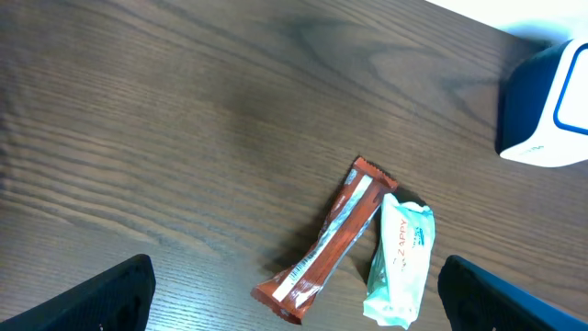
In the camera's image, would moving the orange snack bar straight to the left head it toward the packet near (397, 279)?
no
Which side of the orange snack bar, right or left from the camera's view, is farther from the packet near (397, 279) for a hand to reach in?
left
